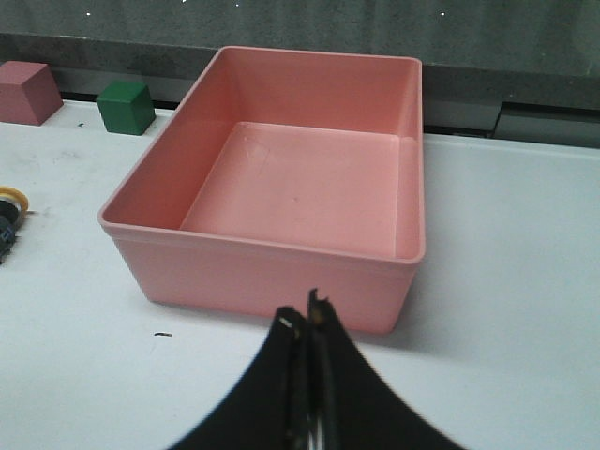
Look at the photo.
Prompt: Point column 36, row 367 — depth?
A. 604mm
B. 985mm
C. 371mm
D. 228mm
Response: C

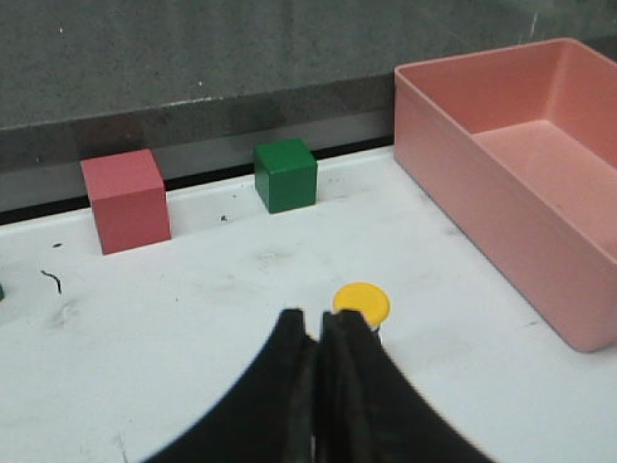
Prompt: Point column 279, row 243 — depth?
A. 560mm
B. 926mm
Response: A

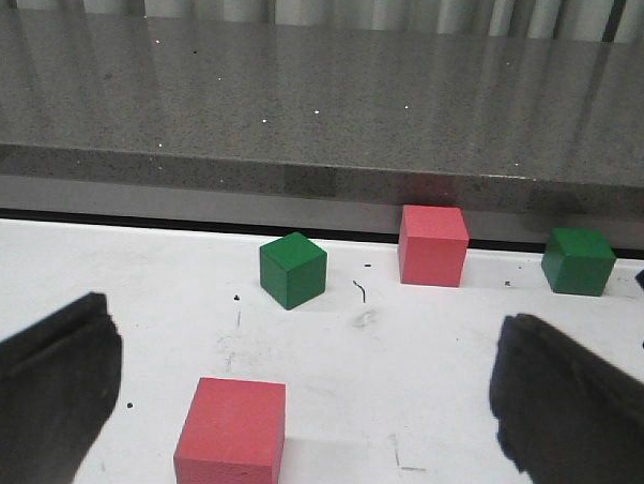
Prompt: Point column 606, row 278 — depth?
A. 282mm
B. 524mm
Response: B

